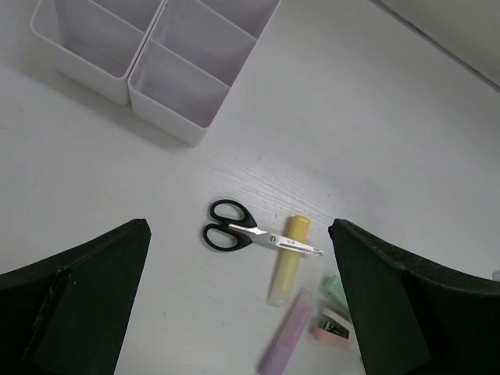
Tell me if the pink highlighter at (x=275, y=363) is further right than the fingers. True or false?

true

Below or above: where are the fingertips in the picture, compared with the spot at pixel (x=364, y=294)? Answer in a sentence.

In the picture, the fingertips are above the spot at pixel (x=364, y=294).

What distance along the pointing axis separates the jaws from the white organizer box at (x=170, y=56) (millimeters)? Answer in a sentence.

Counting only the direction the gripper points, the white organizer box at (x=170, y=56) is ahead of the jaw tips by 217 mm.

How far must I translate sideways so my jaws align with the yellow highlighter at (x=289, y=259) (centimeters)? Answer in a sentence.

For the fingers to line up with the yellow highlighter at (x=289, y=259), the hand should shift 5.4 cm right.

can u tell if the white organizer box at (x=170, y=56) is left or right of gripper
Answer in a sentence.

Measured against the claw, the white organizer box at (x=170, y=56) lies left.

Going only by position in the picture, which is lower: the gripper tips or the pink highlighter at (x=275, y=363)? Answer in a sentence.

In the picture, the pink highlighter at (x=275, y=363) appears lower than the gripper tips.

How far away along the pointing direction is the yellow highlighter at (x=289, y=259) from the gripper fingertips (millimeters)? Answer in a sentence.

The approach-axis offset between the TCP and the yellow highlighter at (x=289, y=259) is 98 mm.

